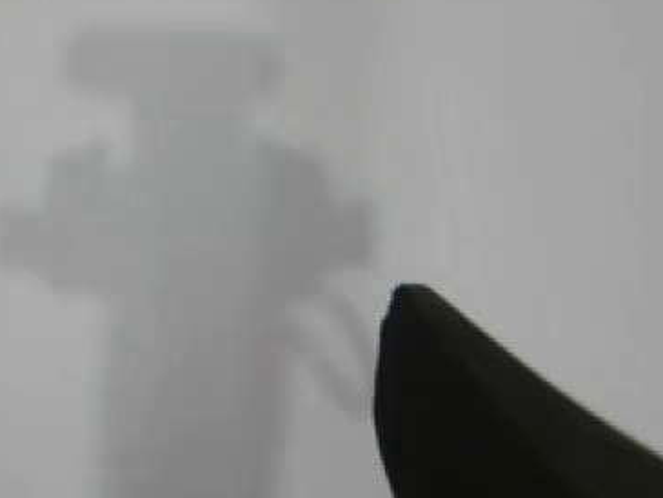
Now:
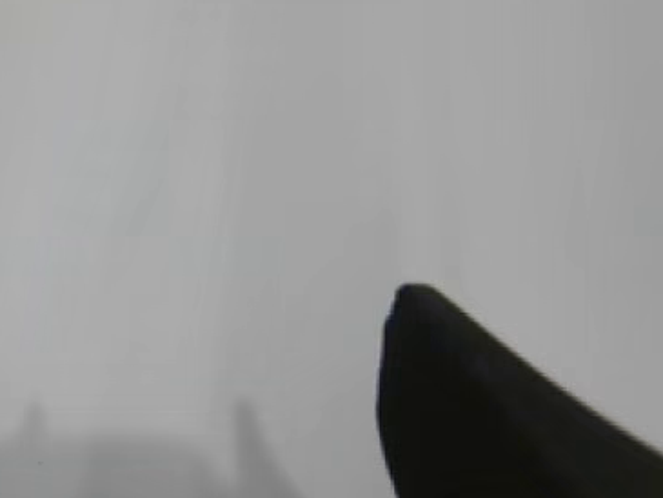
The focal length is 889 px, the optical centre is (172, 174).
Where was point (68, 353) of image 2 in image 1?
[89, 385]
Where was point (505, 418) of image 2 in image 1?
on the gripper
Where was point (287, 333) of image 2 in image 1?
[273, 347]
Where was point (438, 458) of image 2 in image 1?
on the gripper
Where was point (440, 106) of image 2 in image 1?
[410, 87]
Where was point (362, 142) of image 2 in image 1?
[335, 139]
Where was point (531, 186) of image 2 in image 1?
[494, 170]
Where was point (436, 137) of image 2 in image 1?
[406, 124]
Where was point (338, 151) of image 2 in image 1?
[312, 153]
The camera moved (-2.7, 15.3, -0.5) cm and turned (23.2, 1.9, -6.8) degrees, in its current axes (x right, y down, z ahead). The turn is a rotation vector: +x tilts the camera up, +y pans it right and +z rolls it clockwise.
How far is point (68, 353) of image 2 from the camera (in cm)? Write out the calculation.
In image 1: (89, 385)
Lens distortion: small
Corrected for the turn = (89, 385) rotated by (-23.2, -1.9, 6.8) degrees = (-16, 817)
Disparity in y = 817 − 353 = 464 px
Pixels from centre = 817 − 174 = 643 px
Depth = (focal length × move down − pixels from centre × move ahead) ÷ disparity = (889 × 15.3 − 643 × (-0.5)) ÷ 464 = (13601.7 − (-321.5)) ÷ 464 = 13923.2 ÷ 464 = 30.0 cm
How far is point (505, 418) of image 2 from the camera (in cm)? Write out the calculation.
In image 1: it moves with the camera, so can't triangulate
Depth ≈ 8.6 cm
